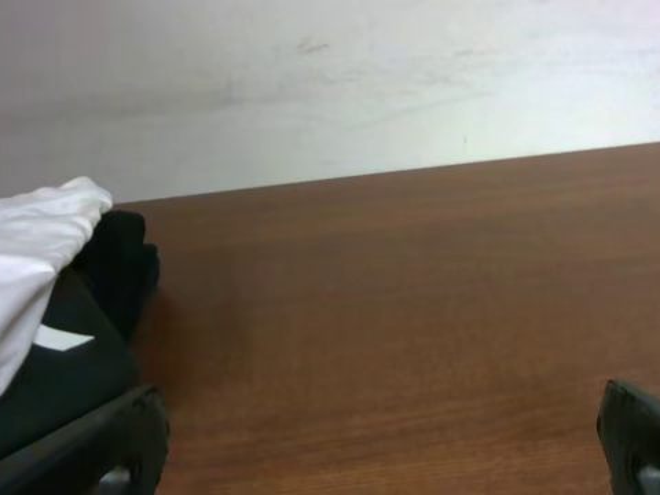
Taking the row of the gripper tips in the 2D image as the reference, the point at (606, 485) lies below it.
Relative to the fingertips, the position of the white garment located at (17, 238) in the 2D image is higher.
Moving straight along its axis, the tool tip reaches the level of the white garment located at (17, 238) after 203 mm.
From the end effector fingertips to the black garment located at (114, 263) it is 331 mm.
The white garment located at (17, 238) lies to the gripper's left.
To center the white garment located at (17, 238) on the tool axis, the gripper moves 253 mm to the left and 55 mm down.
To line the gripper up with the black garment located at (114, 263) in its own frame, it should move 213 mm to the left and 92 mm down.
